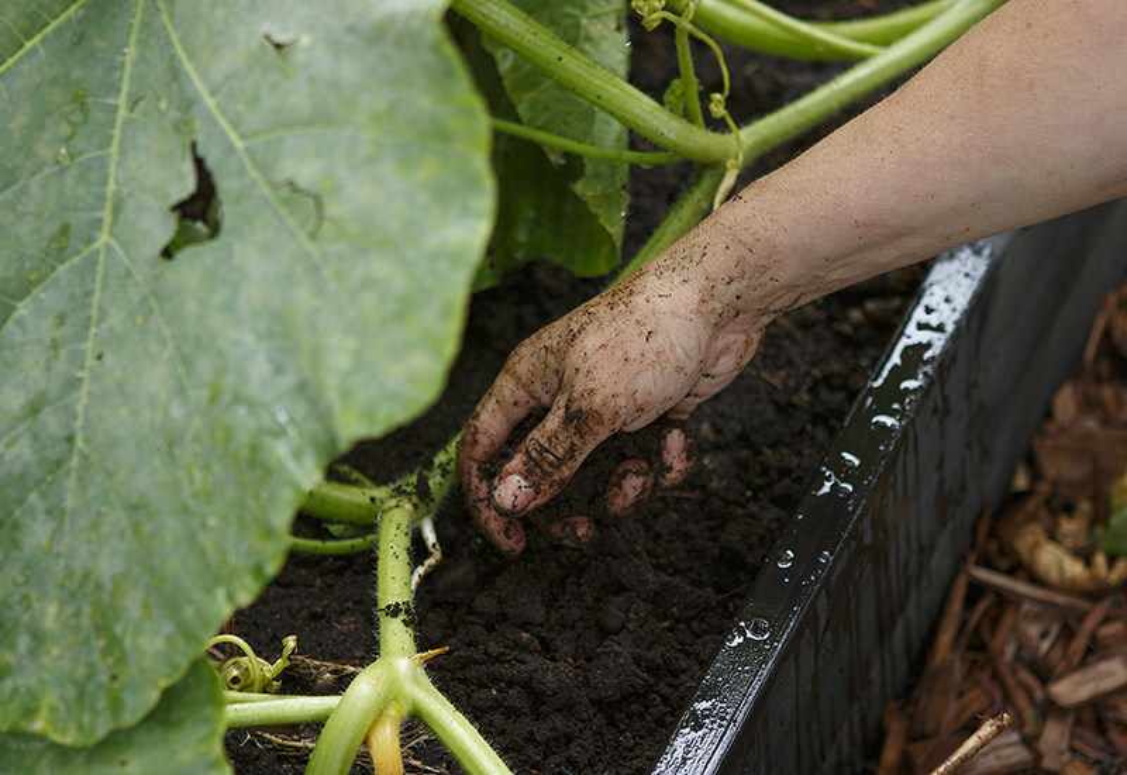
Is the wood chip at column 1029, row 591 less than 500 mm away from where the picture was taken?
Nope.
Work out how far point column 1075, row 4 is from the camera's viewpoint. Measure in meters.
About 0.462 m.
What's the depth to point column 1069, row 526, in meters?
About 0.786 m.
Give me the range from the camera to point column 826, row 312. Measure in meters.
About 0.749 m.
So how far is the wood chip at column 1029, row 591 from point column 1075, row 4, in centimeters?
About 38.6 cm.
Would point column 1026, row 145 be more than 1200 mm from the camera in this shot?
Nope.
